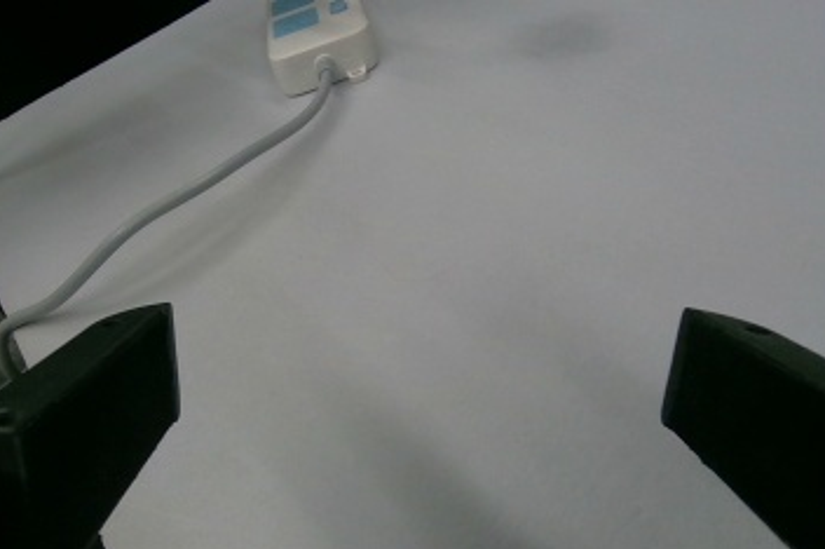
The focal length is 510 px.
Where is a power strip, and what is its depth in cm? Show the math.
Location: (317, 29)
Edges: (268, 48), (373, 48)
Span in pixels = 373 - 268 = 105 px
Physical span ≈ 7.1 cm
Depth = focal length · physical span / span in pixels = 510 · 7.1 / 105 = 34.5 cm
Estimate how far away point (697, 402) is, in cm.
8.6
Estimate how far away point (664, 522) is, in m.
0.136
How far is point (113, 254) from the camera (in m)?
0.289
